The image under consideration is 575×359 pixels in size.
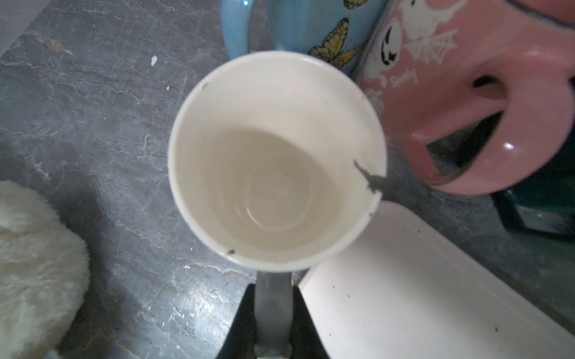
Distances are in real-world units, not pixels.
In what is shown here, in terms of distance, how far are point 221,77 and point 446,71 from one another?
9.7 centimetres

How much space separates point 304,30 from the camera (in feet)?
0.41

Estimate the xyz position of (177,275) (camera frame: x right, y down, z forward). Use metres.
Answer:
(-0.084, 0.078, 0.175)

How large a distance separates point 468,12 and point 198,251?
0.20 m

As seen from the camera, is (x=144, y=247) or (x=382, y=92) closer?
(x=382, y=92)

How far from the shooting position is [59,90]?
0.21 metres

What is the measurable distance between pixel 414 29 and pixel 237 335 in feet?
0.44

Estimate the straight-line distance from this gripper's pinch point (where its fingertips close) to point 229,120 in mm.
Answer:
80

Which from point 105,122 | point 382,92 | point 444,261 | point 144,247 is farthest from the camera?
point 105,122

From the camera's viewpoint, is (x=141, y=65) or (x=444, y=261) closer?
(x=444, y=261)

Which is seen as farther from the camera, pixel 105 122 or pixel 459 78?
pixel 105 122

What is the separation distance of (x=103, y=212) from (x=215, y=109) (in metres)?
0.17

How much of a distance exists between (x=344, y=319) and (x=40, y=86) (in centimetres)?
36.2

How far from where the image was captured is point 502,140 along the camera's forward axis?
6.7cm

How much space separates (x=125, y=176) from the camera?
7.50 inches

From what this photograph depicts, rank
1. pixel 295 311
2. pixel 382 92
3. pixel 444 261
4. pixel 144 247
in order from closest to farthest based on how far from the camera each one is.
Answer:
pixel 295 311, pixel 382 92, pixel 444 261, pixel 144 247

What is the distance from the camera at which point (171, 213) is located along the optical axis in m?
0.18

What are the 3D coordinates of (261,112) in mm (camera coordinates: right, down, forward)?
(-7, -32, 105)

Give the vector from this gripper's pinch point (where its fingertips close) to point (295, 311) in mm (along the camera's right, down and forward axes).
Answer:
(9, -4, -19)

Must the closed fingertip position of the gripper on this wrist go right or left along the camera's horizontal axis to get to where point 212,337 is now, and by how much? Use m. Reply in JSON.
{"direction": "left", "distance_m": 0.049}

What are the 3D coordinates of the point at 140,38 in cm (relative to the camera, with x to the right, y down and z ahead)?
(-13.9, -13.8, 21.1)

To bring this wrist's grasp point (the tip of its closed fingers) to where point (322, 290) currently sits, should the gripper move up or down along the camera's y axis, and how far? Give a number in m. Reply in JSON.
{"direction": "down", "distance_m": 0.033}

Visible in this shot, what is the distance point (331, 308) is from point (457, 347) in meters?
0.09

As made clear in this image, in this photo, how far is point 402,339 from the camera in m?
0.15

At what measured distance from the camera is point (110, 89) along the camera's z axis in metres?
0.20

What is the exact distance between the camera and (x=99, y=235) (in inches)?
7.27

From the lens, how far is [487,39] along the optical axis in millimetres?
71
